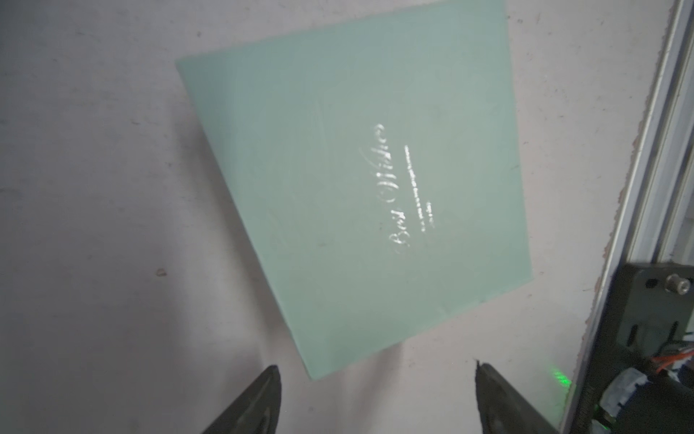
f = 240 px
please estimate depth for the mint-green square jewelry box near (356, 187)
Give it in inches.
3 inches.
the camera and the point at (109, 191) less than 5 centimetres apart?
No.
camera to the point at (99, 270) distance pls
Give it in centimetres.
9 centimetres.
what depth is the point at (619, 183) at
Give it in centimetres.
15 centimetres.
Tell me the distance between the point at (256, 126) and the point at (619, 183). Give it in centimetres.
21 centimetres.
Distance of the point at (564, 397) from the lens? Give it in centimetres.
19 centimetres.
